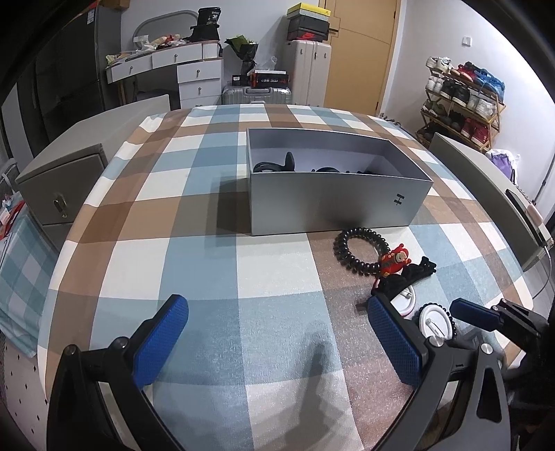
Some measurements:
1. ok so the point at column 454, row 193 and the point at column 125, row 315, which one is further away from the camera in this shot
point at column 454, row 193
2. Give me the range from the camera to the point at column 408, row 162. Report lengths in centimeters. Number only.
20.1
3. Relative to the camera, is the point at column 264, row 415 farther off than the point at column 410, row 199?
No.
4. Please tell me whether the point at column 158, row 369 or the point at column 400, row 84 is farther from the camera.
point at column 400, row 84
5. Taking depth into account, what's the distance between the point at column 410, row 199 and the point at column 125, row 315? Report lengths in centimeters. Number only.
27.5
